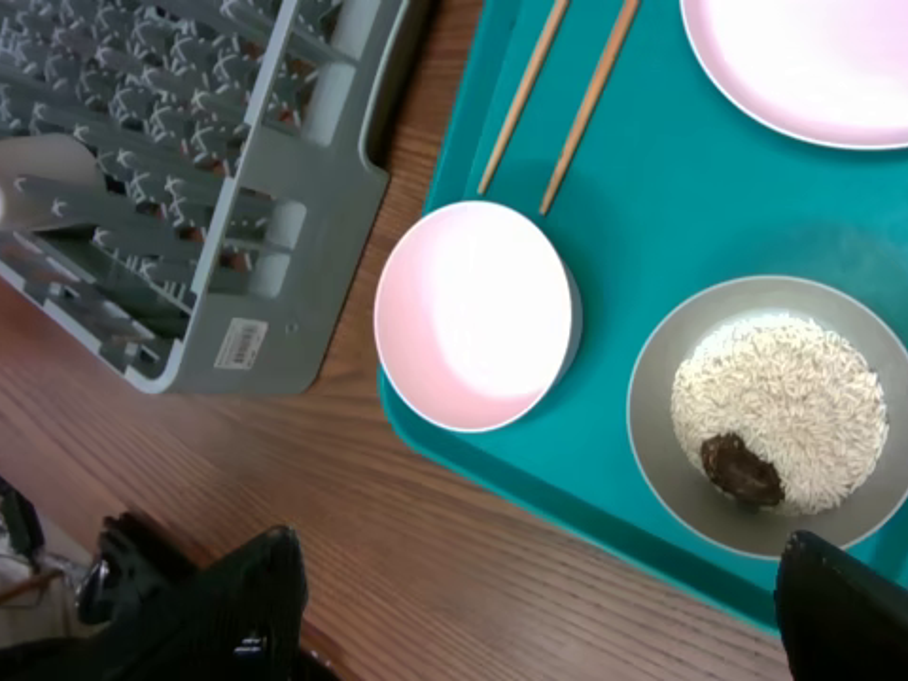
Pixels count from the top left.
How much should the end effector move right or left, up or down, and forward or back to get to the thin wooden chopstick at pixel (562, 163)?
Right 1.2 centimetres / up 1.8 centimetres / forward 28.0 centimetres.

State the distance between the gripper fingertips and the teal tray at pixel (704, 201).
~25.7 centimetres.

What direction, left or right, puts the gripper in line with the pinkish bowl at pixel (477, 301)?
Left.

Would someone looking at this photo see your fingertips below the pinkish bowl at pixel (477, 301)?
Yes.

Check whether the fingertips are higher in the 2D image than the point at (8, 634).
Yes.

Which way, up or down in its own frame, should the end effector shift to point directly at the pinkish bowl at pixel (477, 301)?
Down.

